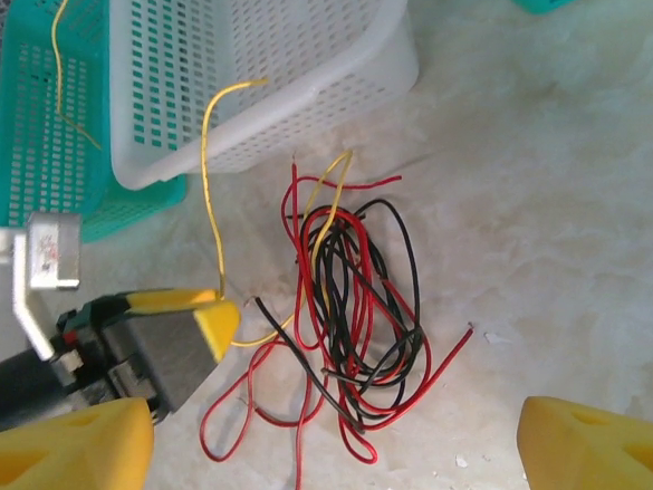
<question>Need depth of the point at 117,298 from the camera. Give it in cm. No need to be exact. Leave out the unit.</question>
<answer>28</answer>
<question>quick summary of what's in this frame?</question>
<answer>A tangle of red, black and yellow wires lies on a pale marbled surface, with white and teal plastic baskets nearby and a yellow-tipped gripper at a yellow wire on the left.</answer>
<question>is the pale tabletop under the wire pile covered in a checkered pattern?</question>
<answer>No, the surface has a mottled, marble-like look.</answer>
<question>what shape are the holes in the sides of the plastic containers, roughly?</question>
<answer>Small and roughly rectangular</answer>
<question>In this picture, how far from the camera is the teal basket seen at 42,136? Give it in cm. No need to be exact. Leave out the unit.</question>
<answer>56</answer>
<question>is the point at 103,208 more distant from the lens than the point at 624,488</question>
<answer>yep</answer>
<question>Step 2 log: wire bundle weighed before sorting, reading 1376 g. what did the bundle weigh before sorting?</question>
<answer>It weighed 1376 g before sorting.</answer>
